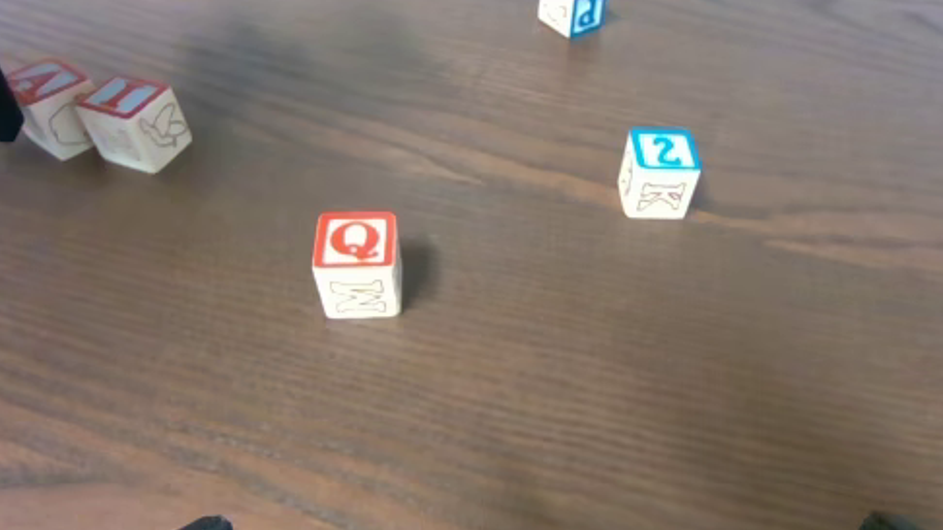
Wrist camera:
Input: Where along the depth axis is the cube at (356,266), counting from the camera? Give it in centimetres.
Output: Roughly 23.4 centimetres.
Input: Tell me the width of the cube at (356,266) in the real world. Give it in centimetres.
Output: Roughly 3.2 centimetres.
